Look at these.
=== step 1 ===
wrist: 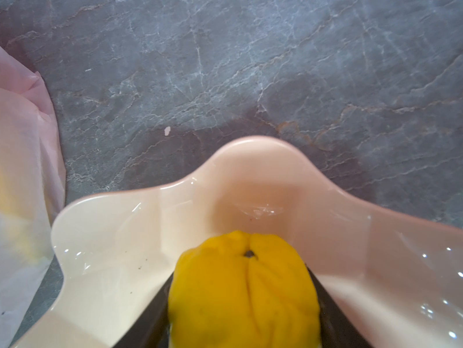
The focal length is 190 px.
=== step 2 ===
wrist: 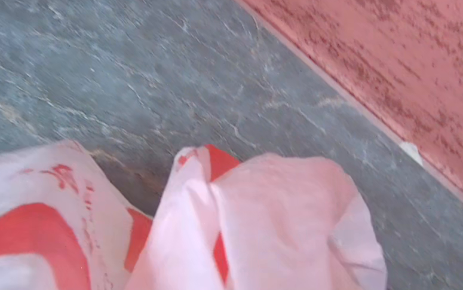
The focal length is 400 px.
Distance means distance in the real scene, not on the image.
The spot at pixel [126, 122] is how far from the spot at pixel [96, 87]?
4.8 cm
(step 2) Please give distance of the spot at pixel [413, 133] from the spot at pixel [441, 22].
14.1 cm
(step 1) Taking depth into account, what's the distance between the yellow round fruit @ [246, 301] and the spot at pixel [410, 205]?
13.5 cm
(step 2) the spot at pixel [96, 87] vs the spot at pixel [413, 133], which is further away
the spot at pixel [413, 133]
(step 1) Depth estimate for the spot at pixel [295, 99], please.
14.7 cm
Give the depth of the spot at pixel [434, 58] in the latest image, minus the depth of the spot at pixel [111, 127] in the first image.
24.7 cm
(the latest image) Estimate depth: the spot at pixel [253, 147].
42.2 cm
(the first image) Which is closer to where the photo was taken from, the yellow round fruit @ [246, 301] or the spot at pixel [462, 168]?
the yellow round fruit @ [246, 301]
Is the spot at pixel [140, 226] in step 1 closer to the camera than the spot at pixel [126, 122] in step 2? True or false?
true
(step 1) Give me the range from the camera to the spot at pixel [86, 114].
18.1 cm
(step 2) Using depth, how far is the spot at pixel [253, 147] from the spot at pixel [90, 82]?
17.6 cm
